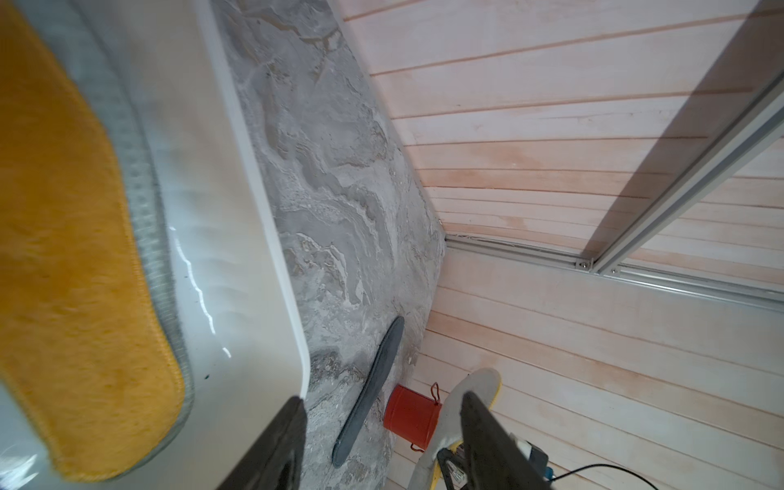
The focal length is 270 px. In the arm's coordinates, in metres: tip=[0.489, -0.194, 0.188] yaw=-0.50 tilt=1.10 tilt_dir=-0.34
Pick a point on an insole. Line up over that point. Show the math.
Insole: at (91, 375)
Going straight down, the gripper lands at: (158, 305)
Error right in the image: about -0.035 m
Error up in the image: about -0.017 m
Image right, in the arm's axes = (cos(yaw), sin(yaw)) = (cos(-0.50), sin(-0.50)) = (0.878, -0.479)
Image up, in the arm's axes = (-sin(yaw), cos(yaw)) = (0.479, 0.878)
Move = error right * image right + error up * image up = -0.035 * (0.878, -0.479) + (-0.017) * (0.479, 0.878) = (-0.039, 0.002) m
Target = tip + move = (0.489, -0.194) + (-0.039, 0.002) = (0.450, -0.192) m
Length of the move = sqrt((-0.039)^2 + 0.002^2) = 0.039 m
Lined up to begin with (within 0.02 m)? 0.039 >= 0.02, so no
